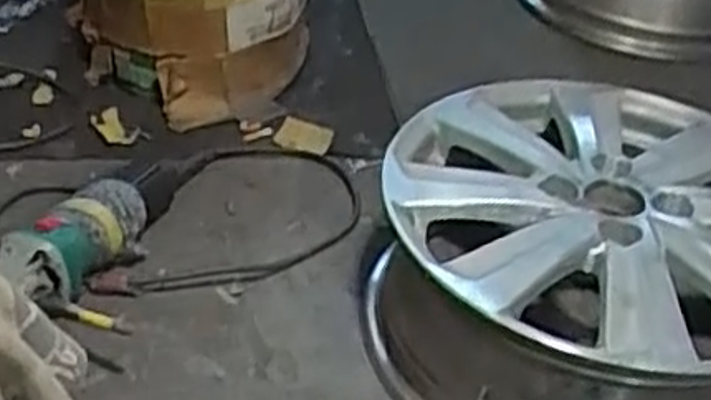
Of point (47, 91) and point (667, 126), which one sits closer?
point (667, 126)

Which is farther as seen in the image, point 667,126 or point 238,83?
point 238,83

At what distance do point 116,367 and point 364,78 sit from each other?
0.543 meters

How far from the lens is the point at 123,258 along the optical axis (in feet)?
3.306

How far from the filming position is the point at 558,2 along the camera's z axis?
153.0cm

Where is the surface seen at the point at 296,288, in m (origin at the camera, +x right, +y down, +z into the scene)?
(-0.057, 0.086, 1.030)

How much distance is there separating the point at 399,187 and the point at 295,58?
1.399ft

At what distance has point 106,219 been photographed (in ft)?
3.294

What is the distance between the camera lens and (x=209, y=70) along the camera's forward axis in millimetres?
1234

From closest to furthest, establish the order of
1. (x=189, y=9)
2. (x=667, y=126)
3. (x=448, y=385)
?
(x=448, y=385) → (x=667, y=126) → (x=189, y=9)

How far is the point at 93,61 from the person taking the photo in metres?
1.256

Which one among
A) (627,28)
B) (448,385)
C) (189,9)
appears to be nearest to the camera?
(448,385)

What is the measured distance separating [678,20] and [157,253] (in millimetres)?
843

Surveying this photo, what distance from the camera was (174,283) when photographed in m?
1.012

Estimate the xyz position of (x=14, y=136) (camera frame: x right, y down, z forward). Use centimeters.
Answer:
(-38.9, -7.3, 120.1)

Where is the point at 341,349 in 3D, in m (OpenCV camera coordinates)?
(-0.013, 0.134, 0.957)

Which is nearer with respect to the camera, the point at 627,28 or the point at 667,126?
the point at 667,126

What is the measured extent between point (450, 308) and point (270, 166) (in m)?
0.375

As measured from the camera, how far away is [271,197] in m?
1.146

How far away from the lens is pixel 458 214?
2.963 ft

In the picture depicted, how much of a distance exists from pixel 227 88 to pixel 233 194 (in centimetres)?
17.3

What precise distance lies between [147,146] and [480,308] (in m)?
0.510

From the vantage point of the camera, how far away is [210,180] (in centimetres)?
114.3
